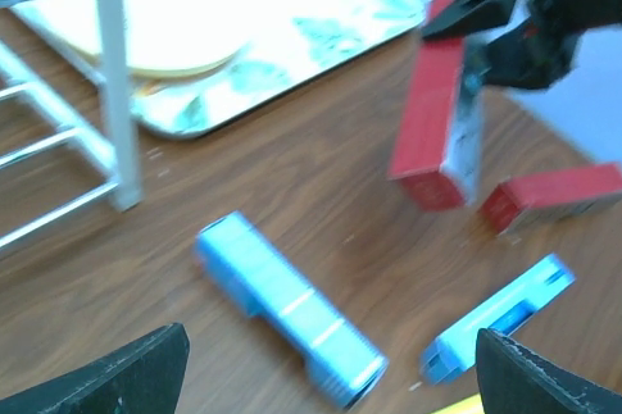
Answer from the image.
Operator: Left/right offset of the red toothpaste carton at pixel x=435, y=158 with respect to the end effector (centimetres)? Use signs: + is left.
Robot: -6.0
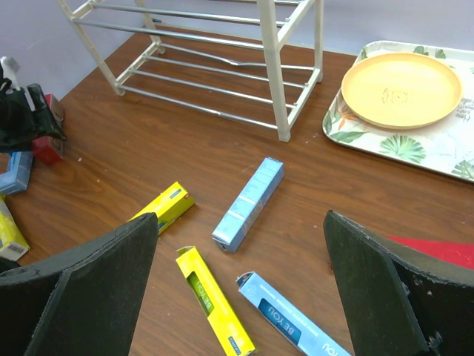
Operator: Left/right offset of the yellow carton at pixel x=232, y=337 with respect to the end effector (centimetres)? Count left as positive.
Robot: +1.1
